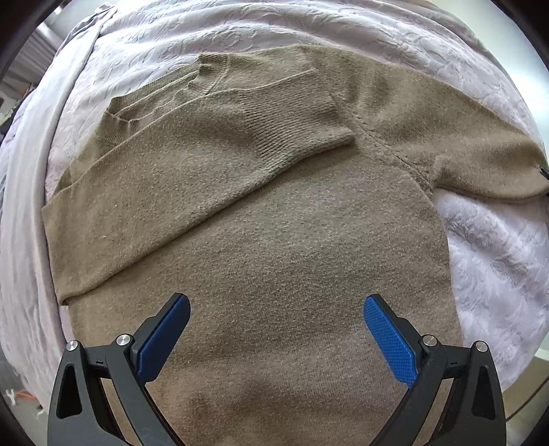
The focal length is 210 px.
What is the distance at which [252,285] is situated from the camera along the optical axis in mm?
146

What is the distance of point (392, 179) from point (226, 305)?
16.1 centimetres

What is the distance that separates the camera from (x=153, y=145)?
6.58 inches

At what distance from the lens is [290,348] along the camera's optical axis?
0.135 metres

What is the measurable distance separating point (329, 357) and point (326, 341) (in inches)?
0.54

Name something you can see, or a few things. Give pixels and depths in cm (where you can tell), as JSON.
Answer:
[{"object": "brown knit sweater", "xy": [274, 223], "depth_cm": 15.1}, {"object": "pale lilac bedcover", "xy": [497, 257]}]

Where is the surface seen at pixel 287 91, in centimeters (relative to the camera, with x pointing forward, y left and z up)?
(16.0, -1.0, 12.7)

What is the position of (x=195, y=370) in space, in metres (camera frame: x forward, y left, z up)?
(0.138, 0.067, -0.114)

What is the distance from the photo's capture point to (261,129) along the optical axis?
0.161 m

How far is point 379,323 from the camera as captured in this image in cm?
8.5

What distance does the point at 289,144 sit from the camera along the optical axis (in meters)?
0.157

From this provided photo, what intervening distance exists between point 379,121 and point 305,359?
7.98 inches

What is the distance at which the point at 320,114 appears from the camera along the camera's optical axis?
15.8 cm

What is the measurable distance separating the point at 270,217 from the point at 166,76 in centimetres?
20.9

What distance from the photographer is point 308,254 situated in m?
0.145
